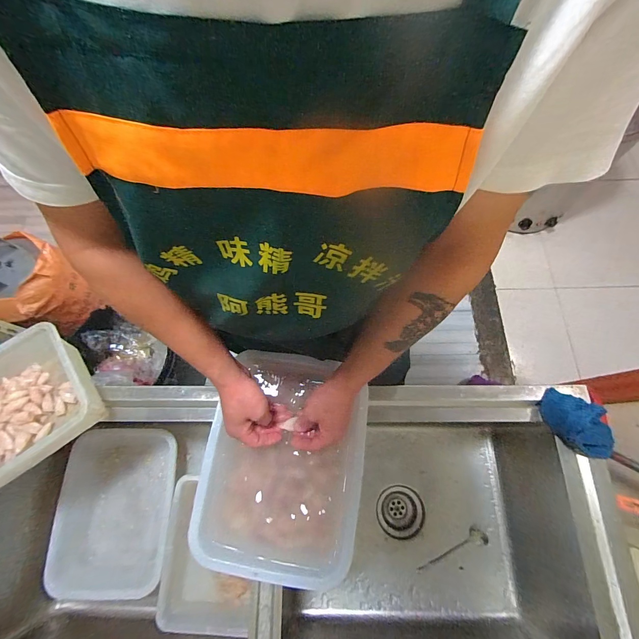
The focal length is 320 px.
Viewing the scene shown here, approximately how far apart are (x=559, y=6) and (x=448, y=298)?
247mm

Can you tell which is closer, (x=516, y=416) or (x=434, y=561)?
(x=516, y=416)

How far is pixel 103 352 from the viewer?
1092 millimetres

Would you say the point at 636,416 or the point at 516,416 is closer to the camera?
the point at 516,416

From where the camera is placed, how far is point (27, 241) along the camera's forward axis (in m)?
1.029

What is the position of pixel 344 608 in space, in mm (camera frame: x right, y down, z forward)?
(54, 635, 706)

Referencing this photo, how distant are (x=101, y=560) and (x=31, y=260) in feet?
2.980

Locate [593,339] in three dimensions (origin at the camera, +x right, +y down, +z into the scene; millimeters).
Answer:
(1344, 99, 1573)

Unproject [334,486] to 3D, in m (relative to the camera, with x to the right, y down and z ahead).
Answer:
(0.025, 0.284, 0.544)

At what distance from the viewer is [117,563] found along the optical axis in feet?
2.300

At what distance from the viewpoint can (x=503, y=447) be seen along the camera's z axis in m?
0.767

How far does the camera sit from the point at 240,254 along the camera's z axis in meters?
0.283

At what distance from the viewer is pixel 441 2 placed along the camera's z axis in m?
0.153

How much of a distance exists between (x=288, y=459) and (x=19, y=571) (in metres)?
0.611

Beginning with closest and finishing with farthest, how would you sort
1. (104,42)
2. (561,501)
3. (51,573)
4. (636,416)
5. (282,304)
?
(104,42) → (282,304) → (561,501) → (51,573) → (636,416)

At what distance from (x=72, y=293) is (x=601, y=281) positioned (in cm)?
237.8

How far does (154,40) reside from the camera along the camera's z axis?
0.159 metres

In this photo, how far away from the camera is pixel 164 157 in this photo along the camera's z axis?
20.4 cm

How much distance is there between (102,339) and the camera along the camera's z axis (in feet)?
3.503

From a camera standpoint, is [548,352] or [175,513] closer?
[175,513]

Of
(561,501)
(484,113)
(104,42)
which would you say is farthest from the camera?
(561,501)

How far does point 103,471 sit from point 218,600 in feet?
1.304

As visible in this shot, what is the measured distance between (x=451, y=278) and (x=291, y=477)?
0.428m
